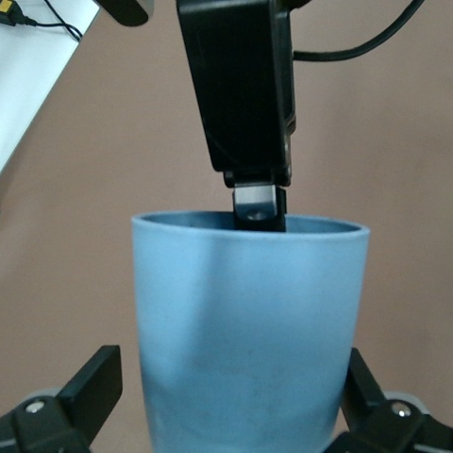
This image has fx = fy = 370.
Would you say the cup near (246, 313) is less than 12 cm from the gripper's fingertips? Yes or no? Yes.
